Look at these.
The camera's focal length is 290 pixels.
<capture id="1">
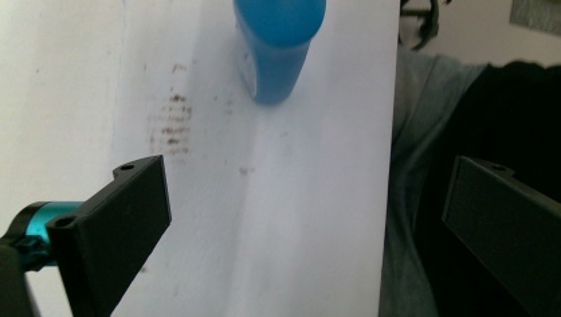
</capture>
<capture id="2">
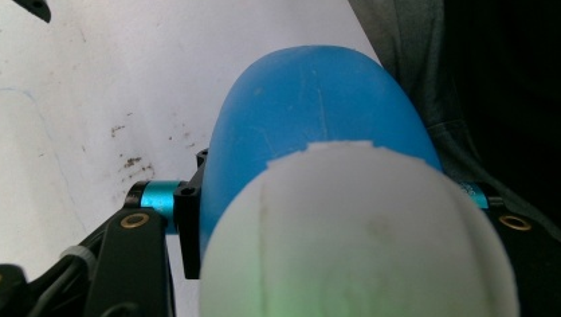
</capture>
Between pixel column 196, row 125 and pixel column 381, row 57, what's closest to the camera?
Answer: Pixel column 196, row 125.
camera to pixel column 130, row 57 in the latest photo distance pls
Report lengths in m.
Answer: ~0.272 metres.
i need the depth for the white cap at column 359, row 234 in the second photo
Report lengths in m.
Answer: ~0.061 metres.
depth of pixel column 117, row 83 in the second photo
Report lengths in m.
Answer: ~0.270 metres.
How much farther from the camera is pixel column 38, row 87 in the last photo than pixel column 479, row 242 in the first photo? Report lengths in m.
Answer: 0.187 metres.
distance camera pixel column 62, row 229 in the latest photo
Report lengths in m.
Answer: ~0.260 metres.
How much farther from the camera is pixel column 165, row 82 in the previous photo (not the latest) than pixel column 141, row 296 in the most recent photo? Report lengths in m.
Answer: 0.248 metres.
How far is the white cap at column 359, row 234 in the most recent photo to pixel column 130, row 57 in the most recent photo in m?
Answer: ~0.285 metres.
